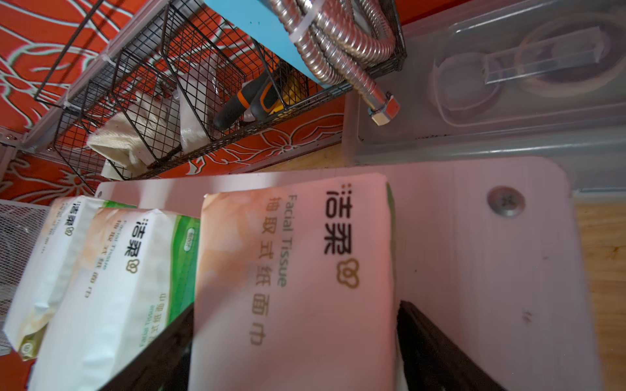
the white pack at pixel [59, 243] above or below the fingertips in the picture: above
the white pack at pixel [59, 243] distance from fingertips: 10.2 in
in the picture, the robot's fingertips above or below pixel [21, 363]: above
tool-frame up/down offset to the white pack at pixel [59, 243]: down by 1.8 in
